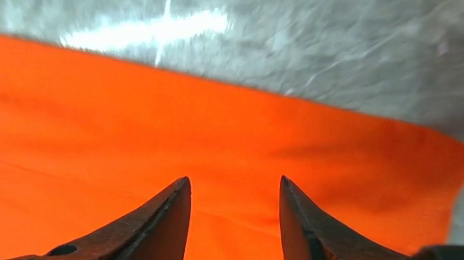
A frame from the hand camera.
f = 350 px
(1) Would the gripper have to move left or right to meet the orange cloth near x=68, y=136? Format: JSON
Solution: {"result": "left"}
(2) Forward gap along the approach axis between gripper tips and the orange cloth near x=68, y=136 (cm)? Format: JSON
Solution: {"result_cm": 7.0}
